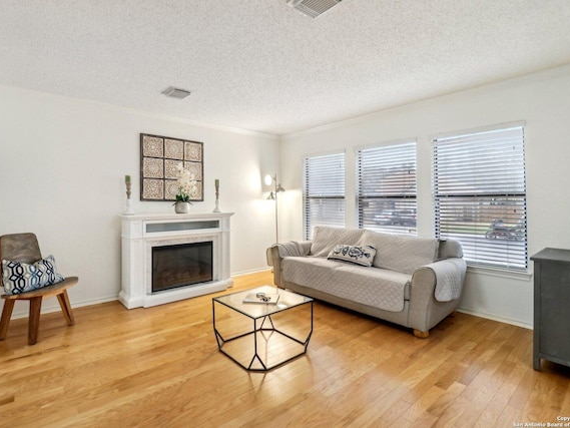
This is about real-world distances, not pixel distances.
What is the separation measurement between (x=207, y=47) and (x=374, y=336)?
115 inches

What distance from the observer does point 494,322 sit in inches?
129

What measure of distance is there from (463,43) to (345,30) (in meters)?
0.98

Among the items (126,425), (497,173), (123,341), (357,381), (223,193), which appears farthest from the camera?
(223,193)

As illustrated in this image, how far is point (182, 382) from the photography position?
2171mm

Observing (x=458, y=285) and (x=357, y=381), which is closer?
(x=357, y=381)

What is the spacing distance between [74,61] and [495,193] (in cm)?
424

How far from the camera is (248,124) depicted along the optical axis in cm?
491

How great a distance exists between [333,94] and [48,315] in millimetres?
4046

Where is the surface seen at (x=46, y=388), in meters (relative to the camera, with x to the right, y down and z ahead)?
(-1.62, 1.18, 2.08)

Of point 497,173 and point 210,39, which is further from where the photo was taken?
point 497,173

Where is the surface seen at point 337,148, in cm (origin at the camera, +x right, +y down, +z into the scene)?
(80, -101, 487)

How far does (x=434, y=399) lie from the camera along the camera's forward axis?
199 centimetres

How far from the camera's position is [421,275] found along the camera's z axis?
114 inches

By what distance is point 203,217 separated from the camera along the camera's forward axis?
4.34m

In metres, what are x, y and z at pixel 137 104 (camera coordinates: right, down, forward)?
(-1.84, -1.36, 3.86)

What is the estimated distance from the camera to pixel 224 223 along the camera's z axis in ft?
15.1

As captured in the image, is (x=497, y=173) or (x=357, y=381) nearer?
(x=357, y=381)

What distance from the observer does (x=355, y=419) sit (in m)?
1.81

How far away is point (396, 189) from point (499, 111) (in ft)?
4.51

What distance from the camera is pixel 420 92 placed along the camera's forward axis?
3.58 metres

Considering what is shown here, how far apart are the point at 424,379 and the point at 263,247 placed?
3687 millimetres

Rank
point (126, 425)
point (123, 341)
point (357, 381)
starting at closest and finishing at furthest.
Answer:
point (126, 425) → point (357, 381) → point (123, 341)
